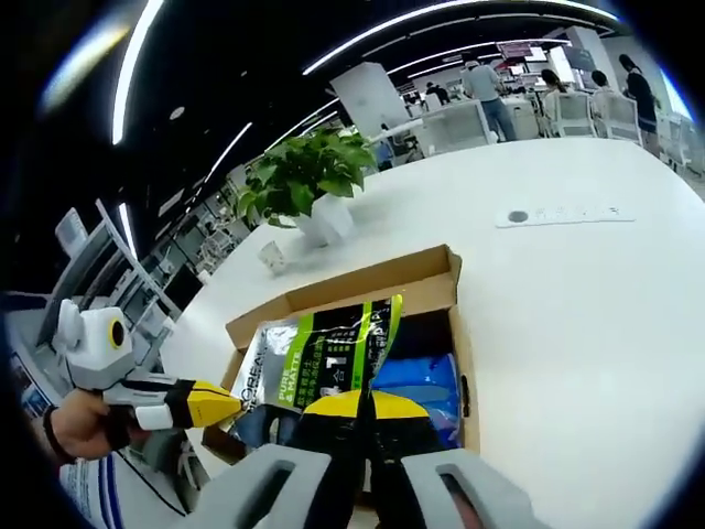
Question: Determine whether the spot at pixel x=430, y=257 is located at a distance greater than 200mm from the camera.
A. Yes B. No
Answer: A

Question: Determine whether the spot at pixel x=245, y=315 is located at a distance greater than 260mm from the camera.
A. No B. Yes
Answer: B

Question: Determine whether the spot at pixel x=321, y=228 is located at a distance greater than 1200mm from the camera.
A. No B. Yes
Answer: A

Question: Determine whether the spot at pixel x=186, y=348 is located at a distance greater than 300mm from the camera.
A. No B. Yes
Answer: B

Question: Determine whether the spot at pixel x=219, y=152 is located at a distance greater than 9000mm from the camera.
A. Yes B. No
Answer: B

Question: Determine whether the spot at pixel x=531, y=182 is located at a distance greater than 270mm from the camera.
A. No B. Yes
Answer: B

